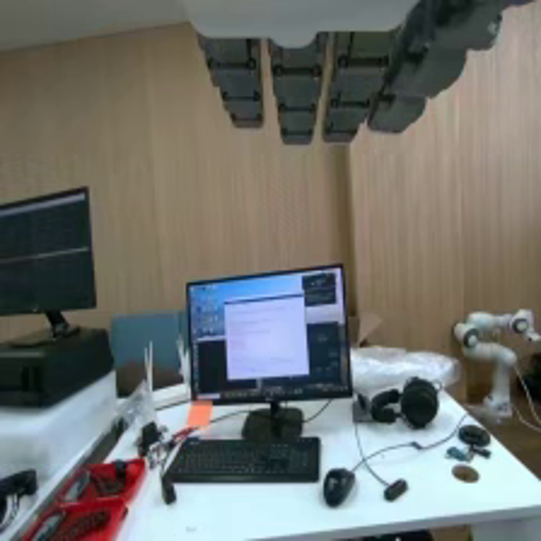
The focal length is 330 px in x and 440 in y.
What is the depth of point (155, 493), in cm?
88.9
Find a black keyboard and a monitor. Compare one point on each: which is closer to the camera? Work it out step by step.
Black keyboard: pixel (199, 460), depth ≈ 97.8 cm
Monitor: pixel (274, 339), depth ≈ 109.4 cm
Depths: 97.8 < 109.4
Answer: black keyboard
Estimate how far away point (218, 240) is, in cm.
269.9
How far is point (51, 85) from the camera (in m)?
2.67
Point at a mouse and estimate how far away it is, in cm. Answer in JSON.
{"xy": [339, 484], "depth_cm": 79.4}
